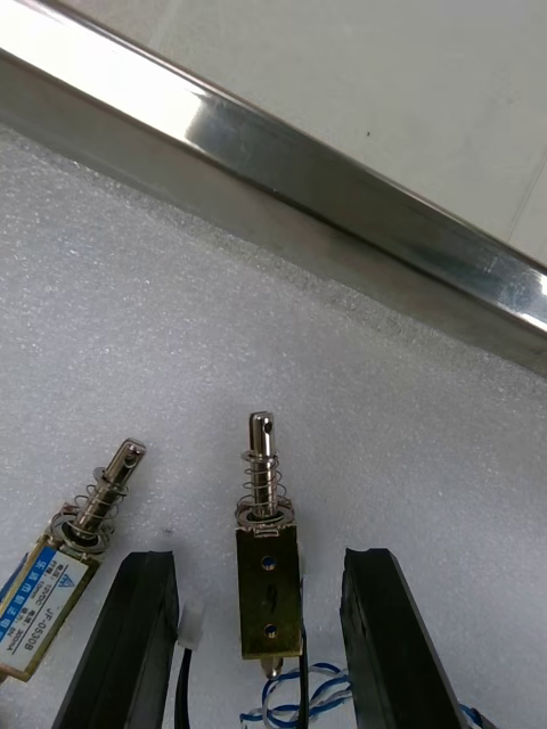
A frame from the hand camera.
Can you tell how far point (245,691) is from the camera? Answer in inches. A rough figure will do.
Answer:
about 5 inches
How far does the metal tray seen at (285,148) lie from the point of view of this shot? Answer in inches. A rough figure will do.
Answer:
about 3 inches
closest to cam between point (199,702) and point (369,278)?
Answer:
point (369,278)
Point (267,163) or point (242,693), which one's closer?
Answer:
point (267,163)
